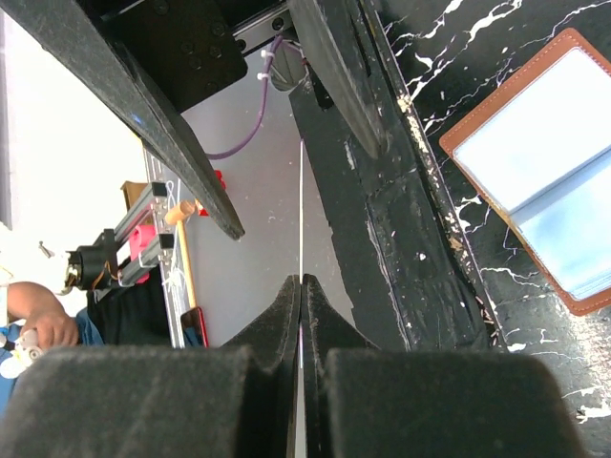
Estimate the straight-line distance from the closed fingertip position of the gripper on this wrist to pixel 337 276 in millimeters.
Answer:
258

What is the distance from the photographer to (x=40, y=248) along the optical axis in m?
0.92

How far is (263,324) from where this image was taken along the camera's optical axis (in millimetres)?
91

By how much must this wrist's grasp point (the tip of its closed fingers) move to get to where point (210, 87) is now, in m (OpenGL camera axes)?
(-0.042, 0.086, -0.021)

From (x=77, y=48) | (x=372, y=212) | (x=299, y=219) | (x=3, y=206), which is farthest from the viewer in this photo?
(x=3, y=206)

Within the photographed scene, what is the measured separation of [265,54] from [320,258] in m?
0.28

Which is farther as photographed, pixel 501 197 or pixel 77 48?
pixel 501 197

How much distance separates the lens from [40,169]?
6.529ft

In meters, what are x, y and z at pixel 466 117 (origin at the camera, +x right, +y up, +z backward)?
(0.123, 0.088, -0.285)

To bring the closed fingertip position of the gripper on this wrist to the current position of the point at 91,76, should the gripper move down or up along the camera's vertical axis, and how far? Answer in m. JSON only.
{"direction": "up", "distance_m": 0.068}

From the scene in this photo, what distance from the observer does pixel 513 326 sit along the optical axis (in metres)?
0.28

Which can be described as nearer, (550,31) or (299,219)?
(550,31)

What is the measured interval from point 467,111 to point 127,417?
1.076ft

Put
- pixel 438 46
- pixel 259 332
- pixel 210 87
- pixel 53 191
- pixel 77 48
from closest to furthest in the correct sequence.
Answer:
pixel 259 332
pixel 77 48
pixel 210 87
pixel 438 46
pixel 53 191

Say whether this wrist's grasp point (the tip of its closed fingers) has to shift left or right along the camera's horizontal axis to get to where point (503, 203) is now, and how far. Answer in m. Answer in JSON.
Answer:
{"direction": "right", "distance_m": 0.142}

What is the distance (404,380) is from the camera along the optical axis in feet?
0.10

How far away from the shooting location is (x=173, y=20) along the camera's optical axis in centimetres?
14.1

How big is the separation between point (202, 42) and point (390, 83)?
0.25 m

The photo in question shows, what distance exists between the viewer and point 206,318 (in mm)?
615

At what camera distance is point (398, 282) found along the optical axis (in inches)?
13.85

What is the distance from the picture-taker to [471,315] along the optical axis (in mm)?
302

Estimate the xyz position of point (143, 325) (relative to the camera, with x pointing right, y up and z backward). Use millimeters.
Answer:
(-386, -221, -885)

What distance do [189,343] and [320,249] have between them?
1.190ft

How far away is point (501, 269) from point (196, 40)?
0.842 ft

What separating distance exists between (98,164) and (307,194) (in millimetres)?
2199

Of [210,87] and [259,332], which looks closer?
[259,332]

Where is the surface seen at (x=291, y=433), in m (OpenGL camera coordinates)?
(-0.002, -0.035, -0.064)
